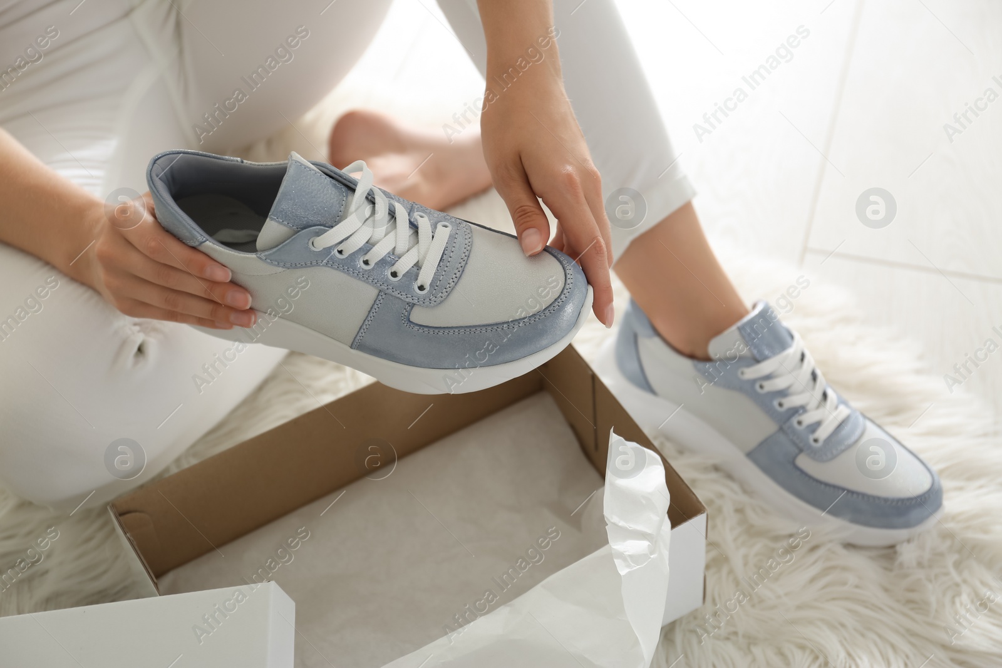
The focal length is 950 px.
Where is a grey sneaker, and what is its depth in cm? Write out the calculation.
Location: (372, 273)
Edge pixels: (149, 186), (567, 342)
Size in the image = sqrt((567 - 149)**2 + (342 - 186)**2) = 446 px
Real size ~ 24.7 cm
Distance from the camera = focal length * real size / size in the image = 950 * 24.7 / 446 = 52.6 cm
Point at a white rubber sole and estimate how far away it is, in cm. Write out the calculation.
Location: (394, 370)
Edge pixels: (195, 327), (559, 352)
Size in the image = sqrt((559 - 195)**2 + (352 - 327)**2) = 365 px
Real size ~ 20.8 cm
Distance from the camera = focal length * real size / size in the image = 950 * 20.8 / 365 = 54.1 cm
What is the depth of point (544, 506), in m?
0.637
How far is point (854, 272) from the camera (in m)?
0.800
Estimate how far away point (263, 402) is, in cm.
70.6
